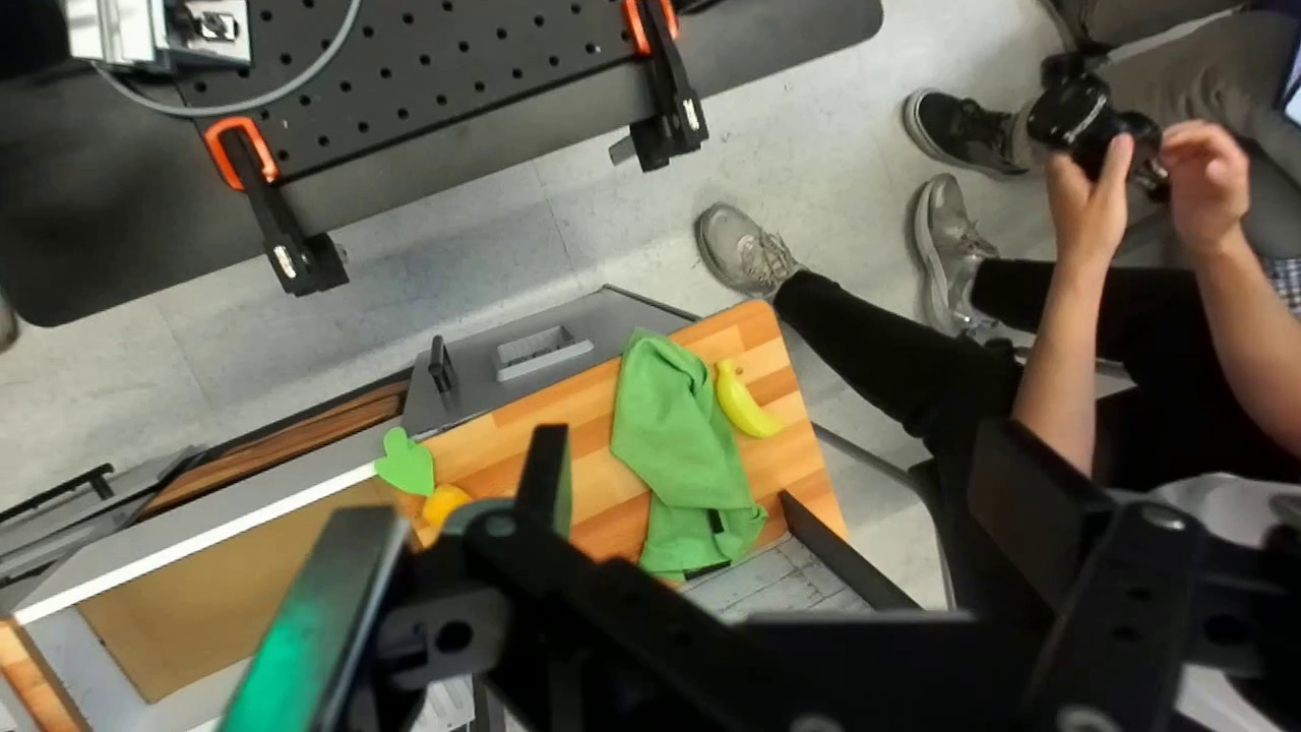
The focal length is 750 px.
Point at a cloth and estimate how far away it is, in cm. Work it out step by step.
Position in the image: (671, 435)
Opposite edges: (639, 328), (712, 567)
Size in the image = √((712 − 639)² + (567 − 328)²) = 250 px
True size ≈ 25.1 cm
Distance = focal length × true size ÷ size in the image = 750 × 25.1 ÷ 250 = 75.3 cm
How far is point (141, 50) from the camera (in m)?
0.414
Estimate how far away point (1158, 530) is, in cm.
11.3
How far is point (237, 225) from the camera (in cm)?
49.1
